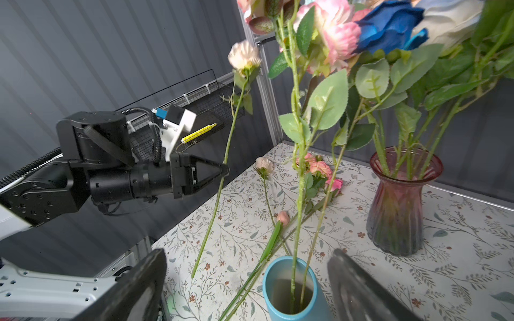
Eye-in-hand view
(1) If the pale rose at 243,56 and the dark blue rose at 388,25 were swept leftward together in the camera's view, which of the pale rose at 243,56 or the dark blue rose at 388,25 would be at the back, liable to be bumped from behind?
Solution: the dark blue rose
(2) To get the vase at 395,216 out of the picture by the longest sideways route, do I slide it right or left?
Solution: left
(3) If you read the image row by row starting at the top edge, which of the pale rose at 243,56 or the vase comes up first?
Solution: the pale rose
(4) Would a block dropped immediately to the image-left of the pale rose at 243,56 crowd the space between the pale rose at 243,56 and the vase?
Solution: no
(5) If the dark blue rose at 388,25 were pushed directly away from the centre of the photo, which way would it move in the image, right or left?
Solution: right
